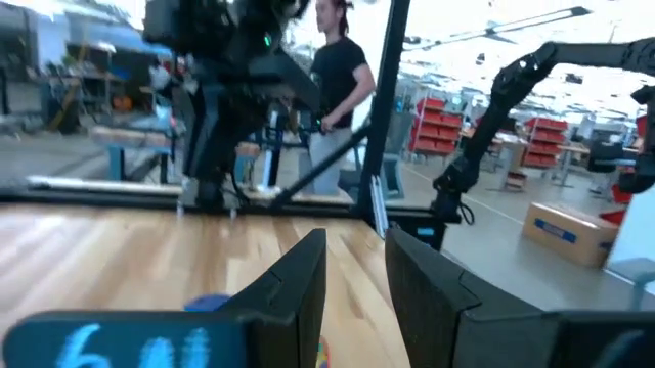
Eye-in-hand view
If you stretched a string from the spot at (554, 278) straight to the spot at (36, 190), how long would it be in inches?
129.3 inches
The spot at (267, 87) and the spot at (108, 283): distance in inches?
13.8 inches
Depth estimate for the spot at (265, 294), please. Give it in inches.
2.5 inches
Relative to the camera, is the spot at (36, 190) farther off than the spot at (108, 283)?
Yes
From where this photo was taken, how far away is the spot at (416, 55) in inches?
188.4 inches
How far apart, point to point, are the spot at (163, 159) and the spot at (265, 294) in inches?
107.7 inches
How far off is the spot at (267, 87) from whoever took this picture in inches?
10.6 inches
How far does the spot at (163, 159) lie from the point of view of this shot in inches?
98.0 inches
